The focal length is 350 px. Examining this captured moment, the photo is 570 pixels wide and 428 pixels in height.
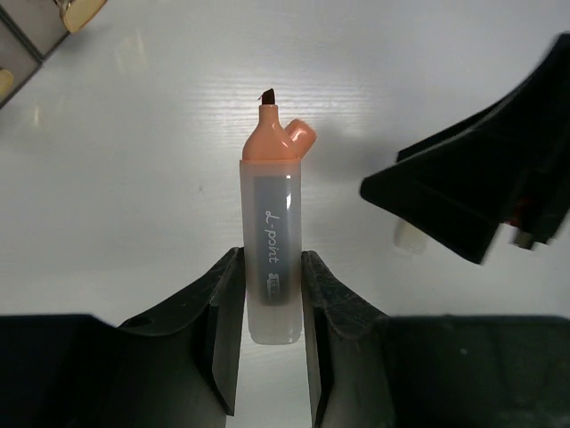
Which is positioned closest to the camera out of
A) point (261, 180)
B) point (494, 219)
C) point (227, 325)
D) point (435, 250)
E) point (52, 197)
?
point (227, 325)

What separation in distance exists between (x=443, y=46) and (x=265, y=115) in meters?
0.268

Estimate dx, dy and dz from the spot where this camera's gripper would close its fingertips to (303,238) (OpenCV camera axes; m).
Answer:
(0.018, -0.001, 0.123)

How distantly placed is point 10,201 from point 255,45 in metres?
0.199

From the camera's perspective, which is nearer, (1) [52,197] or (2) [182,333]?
(2) [182,333]

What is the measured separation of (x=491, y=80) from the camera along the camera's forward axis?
1.093 feet

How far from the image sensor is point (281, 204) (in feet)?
0.447

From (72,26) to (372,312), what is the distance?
0.232 meters

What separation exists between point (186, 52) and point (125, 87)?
0.167 feet

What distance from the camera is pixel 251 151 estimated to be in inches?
5.21

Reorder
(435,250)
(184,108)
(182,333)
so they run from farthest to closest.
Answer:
1. (435,250)
2. (184,108)
3. (182,333)

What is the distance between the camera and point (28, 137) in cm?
22.0

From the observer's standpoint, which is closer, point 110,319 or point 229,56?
point 110,319

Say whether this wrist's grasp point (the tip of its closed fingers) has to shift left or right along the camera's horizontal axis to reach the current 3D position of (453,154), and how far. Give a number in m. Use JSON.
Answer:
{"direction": "right", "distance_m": 0.088}

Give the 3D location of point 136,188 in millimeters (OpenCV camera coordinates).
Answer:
(-103, -21, 238)

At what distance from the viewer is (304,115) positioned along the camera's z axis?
0.275m

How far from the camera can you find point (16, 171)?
0.713 ft

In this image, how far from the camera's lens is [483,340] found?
1.27 inches

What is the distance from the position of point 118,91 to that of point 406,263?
0.853 ft

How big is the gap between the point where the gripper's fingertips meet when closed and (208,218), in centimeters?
11.5

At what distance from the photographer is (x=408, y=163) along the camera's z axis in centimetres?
18.8

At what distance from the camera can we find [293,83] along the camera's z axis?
0.273m

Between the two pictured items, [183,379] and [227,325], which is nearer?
[183,379]

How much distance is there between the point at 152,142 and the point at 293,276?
6.20 inches

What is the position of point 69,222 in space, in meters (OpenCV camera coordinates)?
(-0.142, 0.002, 0.225)

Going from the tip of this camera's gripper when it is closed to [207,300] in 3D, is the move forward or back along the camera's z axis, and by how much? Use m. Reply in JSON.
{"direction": "back", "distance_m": 0.060}

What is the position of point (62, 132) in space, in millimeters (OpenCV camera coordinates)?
(-147, -57, 226)
